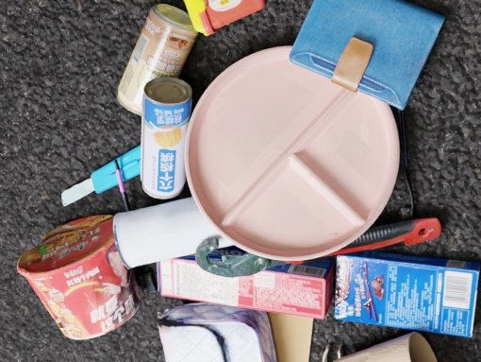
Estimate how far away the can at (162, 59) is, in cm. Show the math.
Opposite edges: (179, 8), (134, 113)
True size across the view: about 12.8 cm
Size in the image = sqrt((179 - 134)^2 + (113 - 8)^2) = 114 px
Focal length: about 870 px
Depth = focal length * true size / size in the image = 870 * 12.8 / 114 = 97.7 cm
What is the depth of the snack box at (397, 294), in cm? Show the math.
Opposite edges: (335, 285), (476, 299)
True size across the view: about 16.2 cm
Size in the image = sqrt((476 - 335)^2 + (299 - 285)^2) = 142 px
Depth = focal length * true size / size in the image = 870 * 16.2 / 142 = 99.3 cm
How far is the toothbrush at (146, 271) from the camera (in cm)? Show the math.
Opposite edges: (117, 157), (145, 294)
True size across the view: about 17.3 cm
Size in the image = sqrt((145 - 117)^2 + (294 - 157)^2) = 140 px
Depth = focal length * true size / size in the image = 870 * 17.3 / 140 = 107.5 cm
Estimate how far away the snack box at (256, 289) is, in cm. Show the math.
Opposite edges: (157, 286), (332, 289)
True size across the view: about 20.9 cm
Size in the image = sqrt((332 - 157)^2 + (289 - 286)^2) = 175 px
Depth = focal length * true size / size in the image = 870 * 20.9 / 175 = 103.9 cm
